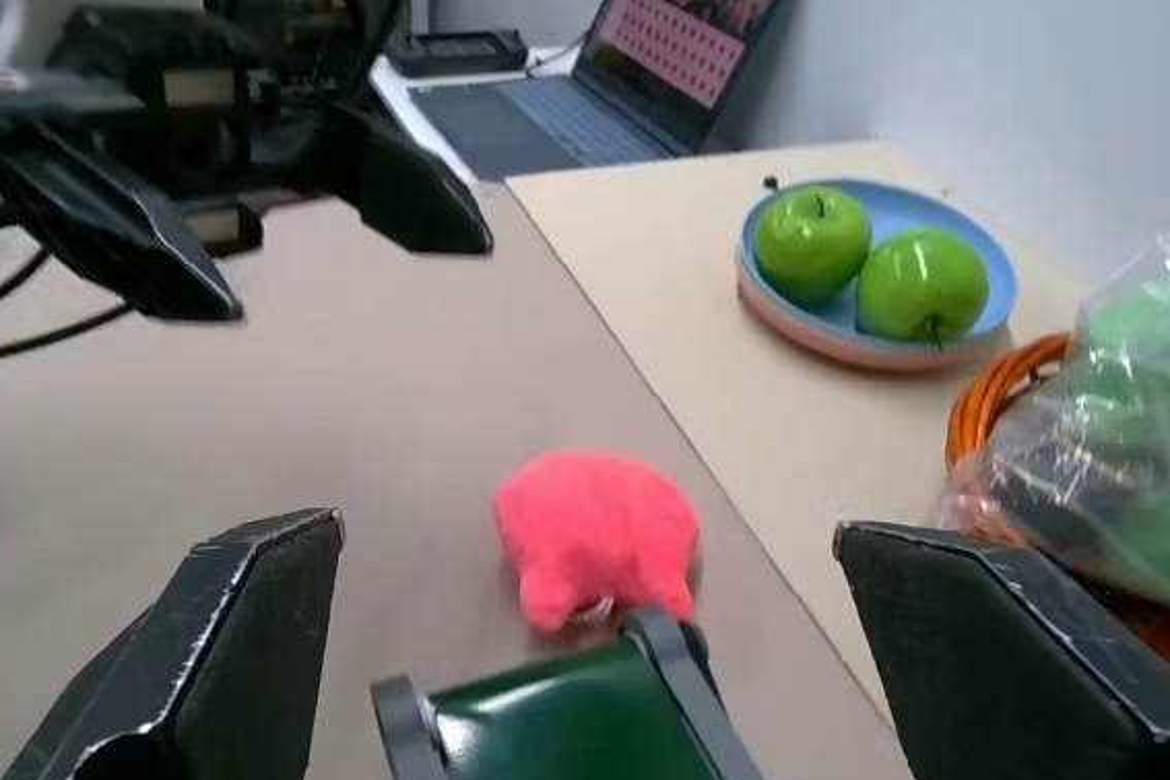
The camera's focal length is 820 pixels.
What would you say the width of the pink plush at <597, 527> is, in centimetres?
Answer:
9.0
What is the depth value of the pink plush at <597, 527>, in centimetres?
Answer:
35.8
